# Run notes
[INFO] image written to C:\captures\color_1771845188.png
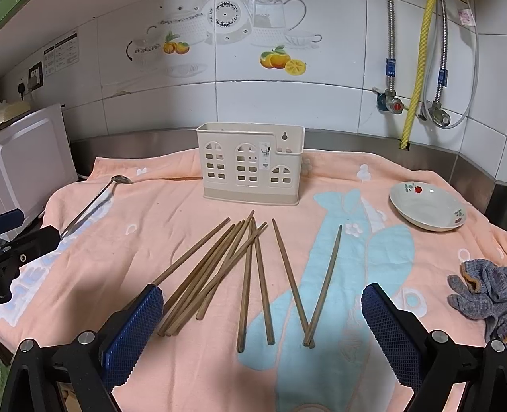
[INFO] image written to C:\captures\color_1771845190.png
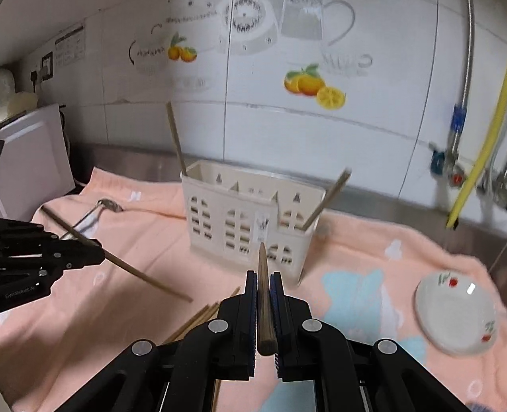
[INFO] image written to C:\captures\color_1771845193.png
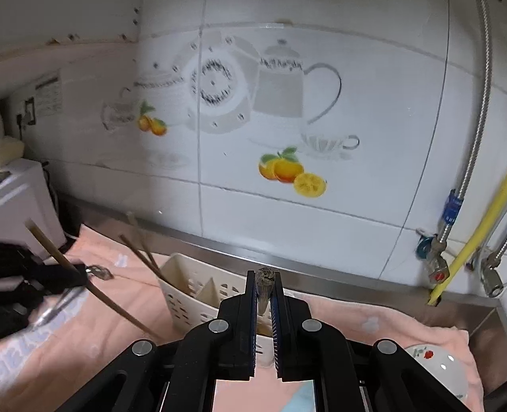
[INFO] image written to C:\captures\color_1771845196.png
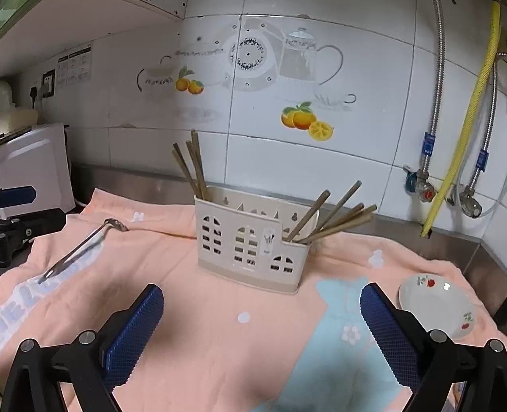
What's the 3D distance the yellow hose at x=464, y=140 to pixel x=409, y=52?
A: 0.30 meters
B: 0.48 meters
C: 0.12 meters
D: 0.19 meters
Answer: D
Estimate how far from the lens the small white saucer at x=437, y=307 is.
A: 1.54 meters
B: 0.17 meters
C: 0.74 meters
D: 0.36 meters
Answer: D
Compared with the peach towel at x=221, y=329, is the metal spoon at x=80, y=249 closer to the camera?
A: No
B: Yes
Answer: A
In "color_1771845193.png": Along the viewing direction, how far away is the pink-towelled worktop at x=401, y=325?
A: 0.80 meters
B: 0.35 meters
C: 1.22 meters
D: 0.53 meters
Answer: B
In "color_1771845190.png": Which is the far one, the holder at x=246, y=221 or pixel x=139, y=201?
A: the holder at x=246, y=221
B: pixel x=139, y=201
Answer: B
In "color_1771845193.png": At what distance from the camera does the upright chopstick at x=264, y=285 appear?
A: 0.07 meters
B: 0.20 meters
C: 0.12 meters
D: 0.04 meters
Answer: C
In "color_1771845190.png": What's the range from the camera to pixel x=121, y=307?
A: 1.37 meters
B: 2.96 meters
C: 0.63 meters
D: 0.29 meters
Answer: D
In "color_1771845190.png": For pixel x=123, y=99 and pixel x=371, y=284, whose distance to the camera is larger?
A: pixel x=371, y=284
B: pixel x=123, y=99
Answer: B
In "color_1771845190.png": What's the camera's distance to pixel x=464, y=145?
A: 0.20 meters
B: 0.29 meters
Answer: B
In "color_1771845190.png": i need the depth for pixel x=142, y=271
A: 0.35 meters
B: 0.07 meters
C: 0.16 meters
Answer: A
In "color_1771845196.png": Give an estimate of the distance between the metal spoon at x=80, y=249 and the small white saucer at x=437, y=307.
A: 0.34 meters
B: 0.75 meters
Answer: B
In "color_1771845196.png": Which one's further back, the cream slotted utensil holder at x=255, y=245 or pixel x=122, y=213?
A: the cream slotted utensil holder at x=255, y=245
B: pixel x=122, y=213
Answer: B
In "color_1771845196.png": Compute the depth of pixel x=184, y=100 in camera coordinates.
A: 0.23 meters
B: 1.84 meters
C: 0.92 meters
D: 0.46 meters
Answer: D
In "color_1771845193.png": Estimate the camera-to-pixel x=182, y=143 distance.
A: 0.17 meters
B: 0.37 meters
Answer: B
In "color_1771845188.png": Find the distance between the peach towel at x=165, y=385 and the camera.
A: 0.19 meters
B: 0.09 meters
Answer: A
